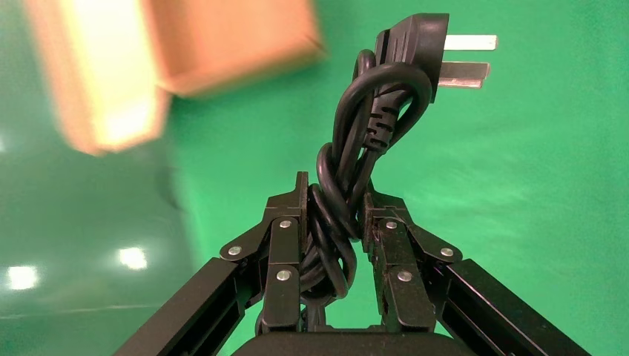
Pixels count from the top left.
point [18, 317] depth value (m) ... 0.521
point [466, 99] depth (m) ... 0.342
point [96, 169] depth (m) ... 0.452
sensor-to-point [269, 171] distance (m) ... 0.403
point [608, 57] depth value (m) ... 0.309
